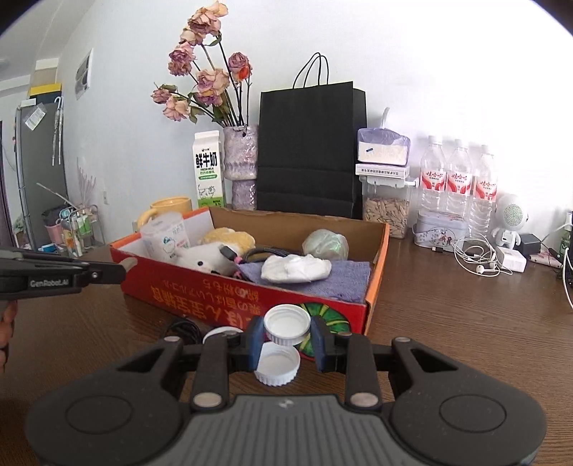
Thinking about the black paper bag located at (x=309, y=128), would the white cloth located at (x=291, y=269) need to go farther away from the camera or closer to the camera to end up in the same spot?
farther
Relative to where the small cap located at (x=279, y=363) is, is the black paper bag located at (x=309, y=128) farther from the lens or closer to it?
farther
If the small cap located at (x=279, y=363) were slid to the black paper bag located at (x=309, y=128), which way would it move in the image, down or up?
up
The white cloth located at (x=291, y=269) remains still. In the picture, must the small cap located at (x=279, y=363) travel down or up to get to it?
up
